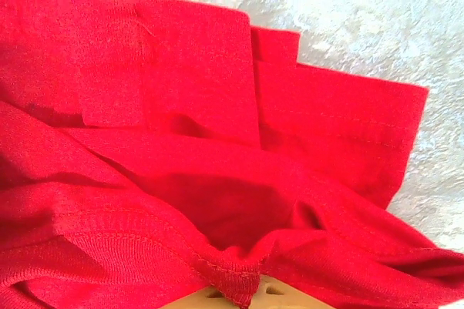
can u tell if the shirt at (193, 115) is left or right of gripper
Left.
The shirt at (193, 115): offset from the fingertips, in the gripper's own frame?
Left by 1.9 cm, up by 4.7 cm and forward by 3.4 cm.
